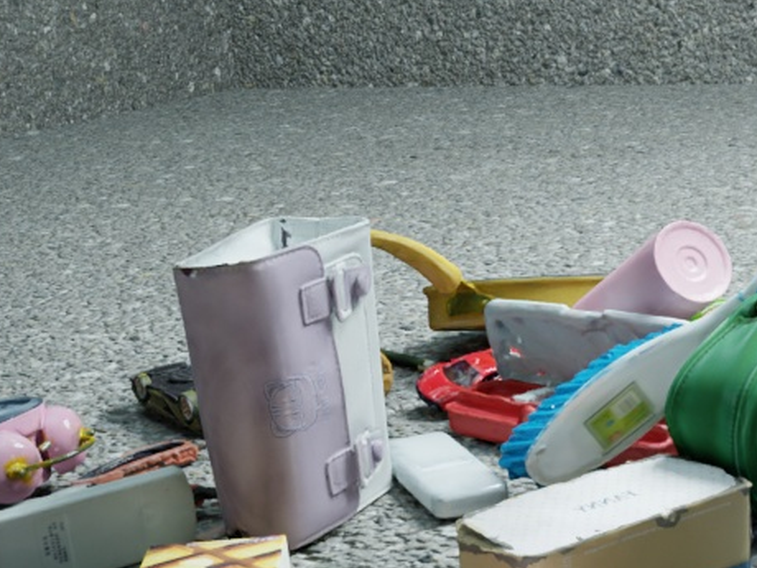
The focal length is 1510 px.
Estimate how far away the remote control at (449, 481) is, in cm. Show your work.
Opposite edges: (392, 438), (470, 513)
Actual span across the view ≈ 7.6 cm
Apparent span = √((470 − 392)² + (513 − 438)²) = 108 px
Depth = focal length × actual span / apparent span = 1510 × 7.6 / 108 = 106.3 cm
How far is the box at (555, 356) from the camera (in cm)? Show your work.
Opposite edges: (445, 407), (667, 432)
Actual span across the view ≈ 16.6 cm
Apparent span = √((667 − 445)² + (432 − 407)²) = 223 px
Depth = focal length × actual span / apparent span = 1510 × 16.6 / 223 = 112.4 cm
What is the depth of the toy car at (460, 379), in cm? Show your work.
Opposite edges: (423, 399), (490, 350)
Actual span across the view ≈ 6.8 cm
Apparent span = √((490 − 423)² + (399 − 350)²) = 83 px
Depth = focal length × actual span / apparent span = 1510 × 6.8 / 83 = 123.7 cm
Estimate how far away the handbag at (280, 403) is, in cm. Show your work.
Opposite edges: (268, 219), (299, 549)
Actual span across the view ≈ 22.0 cm
Apparent span = √((299 − 268)² + (549 − 219)²) = 331 px
Depth = focal length × actual span / apparent span = 1510 × 22.0 / 331 = 100.4 cm
